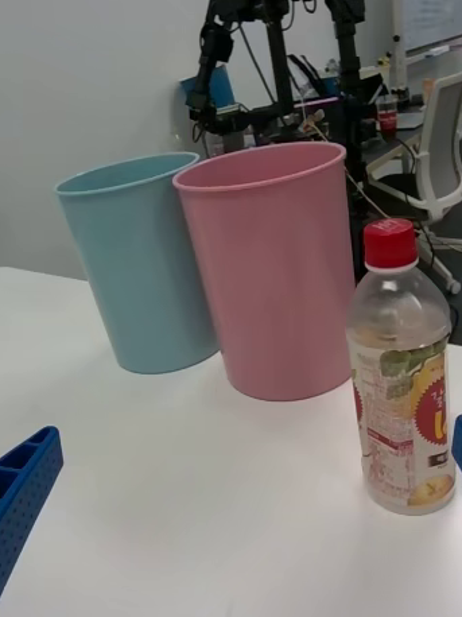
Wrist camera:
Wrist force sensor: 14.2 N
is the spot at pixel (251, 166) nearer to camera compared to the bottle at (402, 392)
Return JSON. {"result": false}
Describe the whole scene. A light blue bin and a pink bin stand side by side on a white table, with a clear, labelled bottle to their right. Blue gripper parts show at the left and right edges. Behind the table are black equipment, a cluttered desk and an office chair.
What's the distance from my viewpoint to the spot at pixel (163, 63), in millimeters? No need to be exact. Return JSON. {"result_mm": 2065}
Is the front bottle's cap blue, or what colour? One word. Red
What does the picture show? Two plastic bins, one light blue and one pink, stand on a white table near a clear bottle with a red cap.
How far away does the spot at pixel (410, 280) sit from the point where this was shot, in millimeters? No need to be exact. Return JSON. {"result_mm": 318}
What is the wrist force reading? The wrist force sensor reads 14.2 N.
